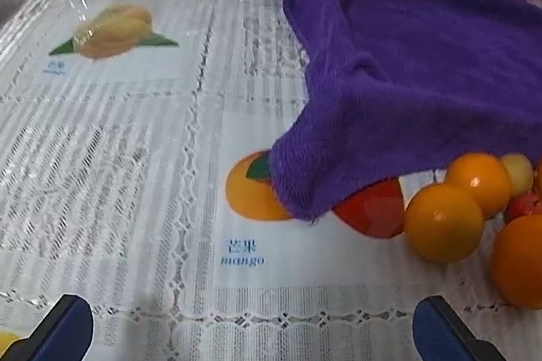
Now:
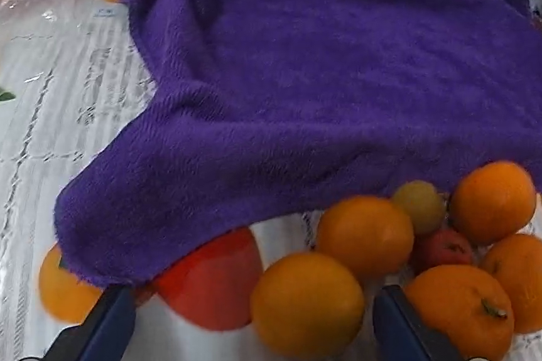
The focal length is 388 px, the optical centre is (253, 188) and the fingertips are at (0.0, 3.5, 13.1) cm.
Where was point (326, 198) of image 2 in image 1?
[449, 156]
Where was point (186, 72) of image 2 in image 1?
[350, 44]
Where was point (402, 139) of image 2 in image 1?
[506, 116]
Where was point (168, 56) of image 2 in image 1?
[335, 30]
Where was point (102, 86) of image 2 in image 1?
[259, 47]
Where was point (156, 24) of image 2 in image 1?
[307, 4]
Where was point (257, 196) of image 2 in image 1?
[402, 152]
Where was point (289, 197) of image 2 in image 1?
[422, 157]
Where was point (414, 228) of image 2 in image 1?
[511, 186]
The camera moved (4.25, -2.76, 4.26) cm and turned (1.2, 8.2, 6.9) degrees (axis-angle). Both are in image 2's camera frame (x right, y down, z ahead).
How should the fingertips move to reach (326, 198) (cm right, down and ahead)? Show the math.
In image 1: (449, 156)
Lens distortion: too large to triangulate
Depth ≈ 15.1 cm
Right of the camera = (x - centre x) * depth / focal length = (326 - 253) * 15.1 / 388 = 2.8 cm
Down from the camera = (y - centre y) * depth / focal length = (198 - 188) * 15.1 / 388 = 0.4 cm
Offset = (right, down, depth) - fingertips = (2.8, 0.4, 15.1) - (0.0, 3.5, 13.1) = (2.8, -3.1, 2.0) cm
Would the fingertips close on that exact spot? no
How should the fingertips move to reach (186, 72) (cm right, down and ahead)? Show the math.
In image 1: (350, 44)
Lens distortion: too large to triangulate
Depth ≈ 15.2 cm
Right of the camera ≈ -2.8 cm
Down from the camera ≈ -4.8 cm
Offset = (right, down, depth) - fingertips = (-2.8, -4.8, 15.2) - (0.0, 3.5, 13.1) = (-2.8, -8.3, 2.1) cm
Would the fingertips close on that exact spot? no
